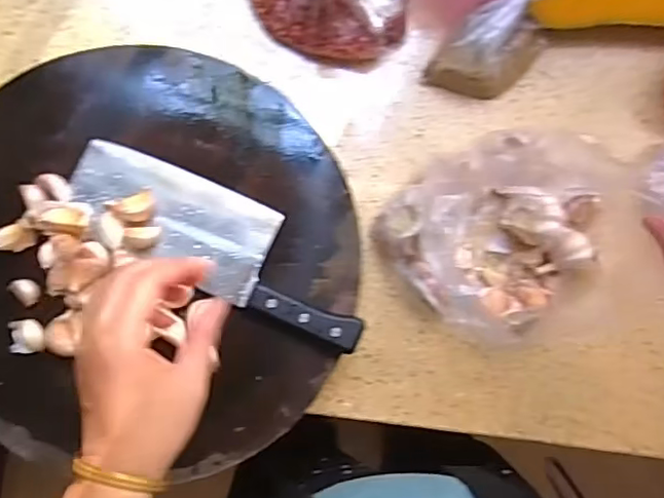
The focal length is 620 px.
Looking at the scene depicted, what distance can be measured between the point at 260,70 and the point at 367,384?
0.31 m

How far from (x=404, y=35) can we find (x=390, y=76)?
4.2 cm

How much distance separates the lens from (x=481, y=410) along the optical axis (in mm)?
566

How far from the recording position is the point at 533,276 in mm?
585

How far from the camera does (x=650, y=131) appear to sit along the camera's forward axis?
24.95 inches

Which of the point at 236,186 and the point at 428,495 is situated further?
the point at 236,186

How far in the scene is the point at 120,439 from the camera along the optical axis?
0.33m

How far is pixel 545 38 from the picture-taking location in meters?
0.61

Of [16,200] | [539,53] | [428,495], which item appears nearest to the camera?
[428,495]

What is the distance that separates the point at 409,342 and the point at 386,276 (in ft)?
0.21

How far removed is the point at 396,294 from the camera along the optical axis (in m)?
0.57

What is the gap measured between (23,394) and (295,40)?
0.40 meters

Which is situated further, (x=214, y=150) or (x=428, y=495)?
(x=214, y=150)

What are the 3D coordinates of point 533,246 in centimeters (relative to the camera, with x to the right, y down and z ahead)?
(18.6, 0.0, 58.2)

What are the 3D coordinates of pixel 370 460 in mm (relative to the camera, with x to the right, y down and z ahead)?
(72, 409, 1164)

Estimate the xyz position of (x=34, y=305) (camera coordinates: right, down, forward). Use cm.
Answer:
(-24.8, 4.8, 50.5)

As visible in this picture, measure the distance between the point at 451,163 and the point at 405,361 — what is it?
0.18 metres

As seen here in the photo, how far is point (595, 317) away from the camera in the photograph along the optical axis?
59.4 cm

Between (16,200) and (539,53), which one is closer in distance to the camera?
(16,200)

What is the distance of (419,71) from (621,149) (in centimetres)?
21.3

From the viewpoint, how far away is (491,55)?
1.928 feet

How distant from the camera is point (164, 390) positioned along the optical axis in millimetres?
344

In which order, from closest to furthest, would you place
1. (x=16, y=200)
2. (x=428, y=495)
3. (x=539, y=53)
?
1. (x=428, y=495)
2. (x=16, y=200)
3. (x=539, y=53)
